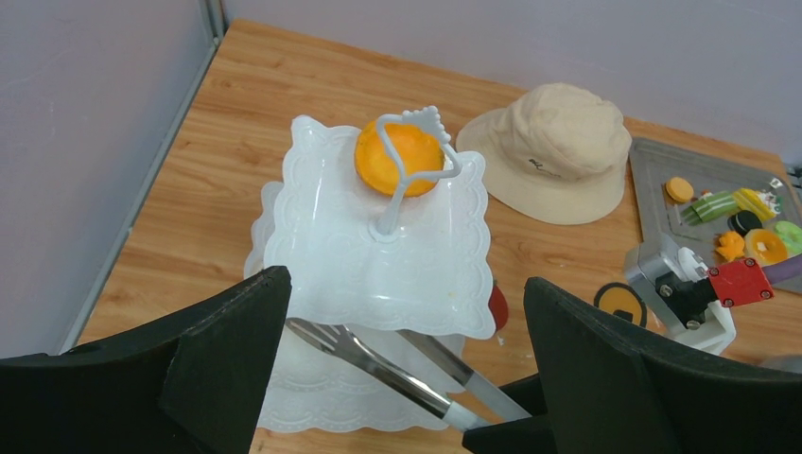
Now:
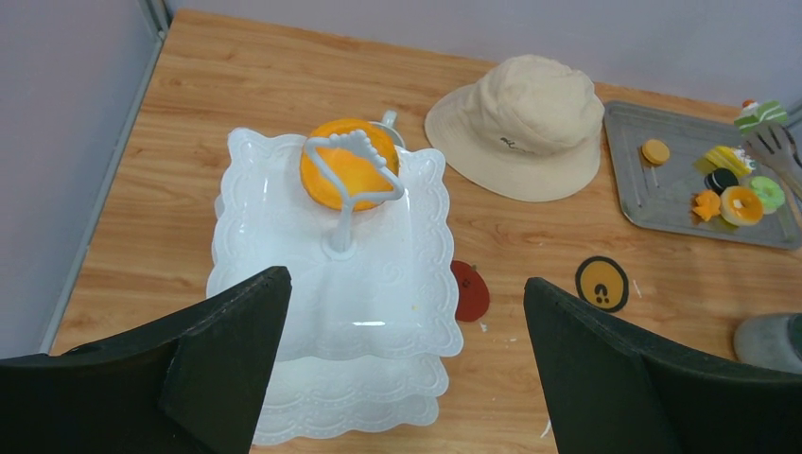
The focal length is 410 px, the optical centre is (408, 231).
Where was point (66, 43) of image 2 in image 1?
[138, 40]
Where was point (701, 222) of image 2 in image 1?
[724, 263]
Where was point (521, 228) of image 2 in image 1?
[543, 248]
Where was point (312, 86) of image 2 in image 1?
[352, 98]
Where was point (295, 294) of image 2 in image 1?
[341, 268]
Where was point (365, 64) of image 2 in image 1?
[403, 82]
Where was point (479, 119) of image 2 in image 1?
[510, 140]
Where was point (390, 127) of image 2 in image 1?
hidden
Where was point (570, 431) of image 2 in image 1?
on the gripper
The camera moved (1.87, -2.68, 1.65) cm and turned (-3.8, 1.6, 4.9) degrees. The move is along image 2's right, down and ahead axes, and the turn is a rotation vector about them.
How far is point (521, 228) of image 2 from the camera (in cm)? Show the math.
Match in image 1: (543, 248)
Lens distortion: small
Without the rotation = (543, 248) rotated by (3.8, -1.6, -4.9) degrees = (530, 210)
Parallax in y = 210 - 228 = -18 px
Pixels from centre = 210 - 231 = -21 px
Depth = (focal length * move down - pixels from centre * move ahead) / parallax = (410 * (-2.68) - (-21) * 1.65) / (-18) = (-1098.8 - (-34.65)) / (-18) = -1064.15 / (-18) = 59.1 cm
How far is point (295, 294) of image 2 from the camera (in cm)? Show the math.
Match in image 1: (341, 268)
Lens distortion: small
Without the rotation = (341, 268) rotated by (3.8, -1.6, -4.9) degrees = (332, 247)
Parallax in y = 247 - 294 = -47 px
Pixels from centre = 247 - 231 = 16 px
Depth = (focal length * move down - pixels from centre * move ahead) / parallax = (410 * (-2.68) - 16 * 1.65) / (-47) = (-1098.8 - 26.4) / (-47) = -1125.2 / (-47) = 23.9 cm
